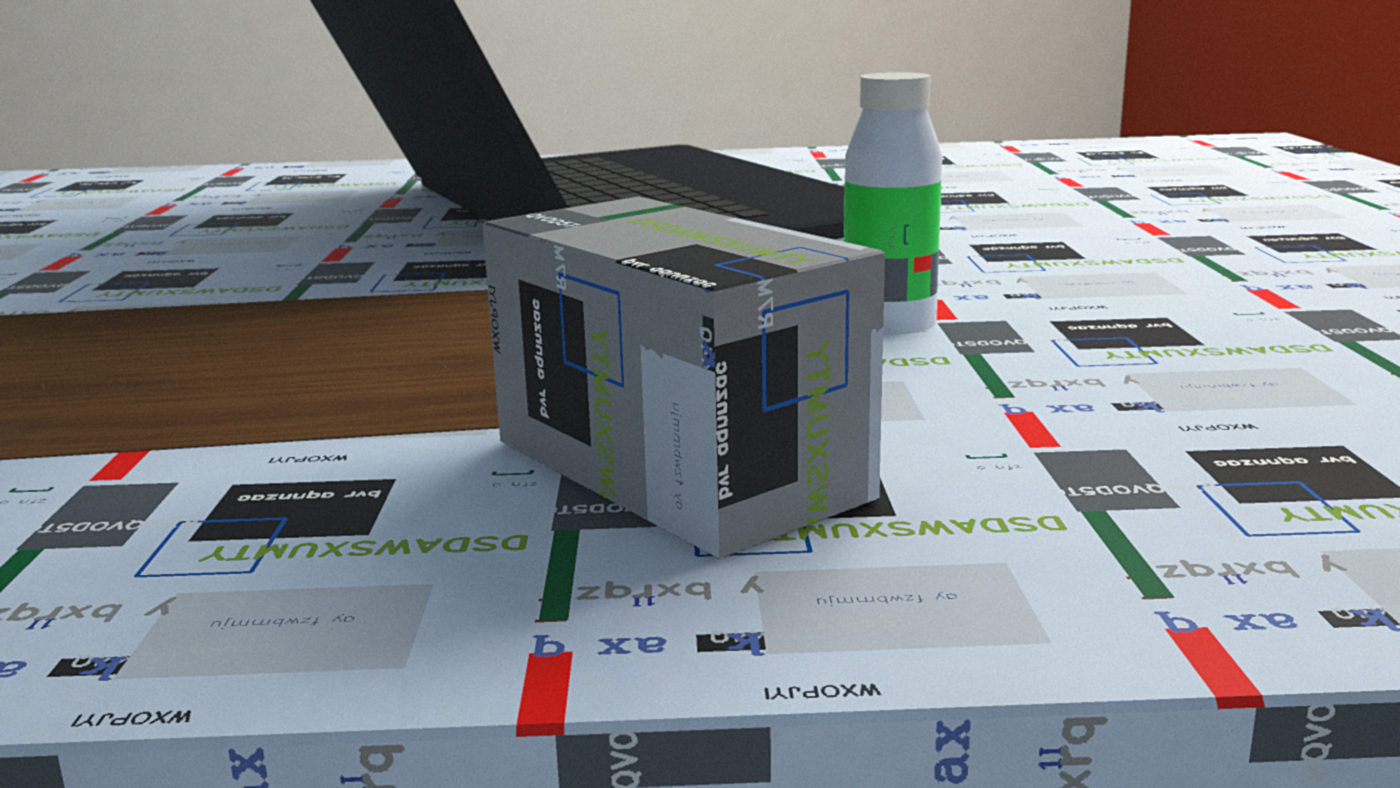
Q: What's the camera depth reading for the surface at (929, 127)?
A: 55.8 centimetres.
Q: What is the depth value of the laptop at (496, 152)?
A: 70.3 centimetres.
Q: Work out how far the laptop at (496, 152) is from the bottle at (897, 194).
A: 25.0 centimetres.
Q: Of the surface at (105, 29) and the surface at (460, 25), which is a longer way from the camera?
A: The surface at (105, 29).
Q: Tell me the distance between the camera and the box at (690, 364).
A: 35.6 centimetres.
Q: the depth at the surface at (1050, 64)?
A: 351.1 centimetres.
